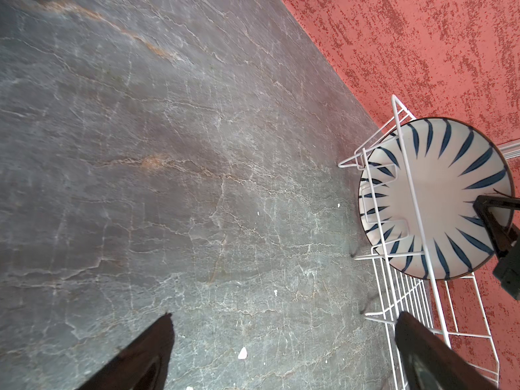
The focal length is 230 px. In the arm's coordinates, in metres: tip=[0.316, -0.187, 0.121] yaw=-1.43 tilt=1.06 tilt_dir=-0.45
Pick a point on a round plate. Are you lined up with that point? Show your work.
Round plate: at (458, 166)
Spot straight below the gripper: (175, 309)
Error right in the picture ≈ 0.260 m
Error up in the picture ≈ 0.146 m
Picture right, in the arm's axes = (cos(yaw), sin(yaw)) = (cos(-1.43), sin(-1.43)) = (0.140, -0.990)
Picture up, in the arm's axes = (-sin(yaw), cos(yaw)) = (0.990, 0.140)
Move = error right * picture right + error up * picture up = 0.260 * (0.140, -0.990) + 0.146 * (0.990, 0.140) = (0.181, -0.237) m
New position = tip + move = (0.316, -0.187) + (0.181, -0.237) = (0.497, -0.424) m
Distance to move = sqrt(0.181^2 + (-0.237)^2) = 0.298 m
Lined up (within 0.02 m)? 0.298 >= 0.02, so no
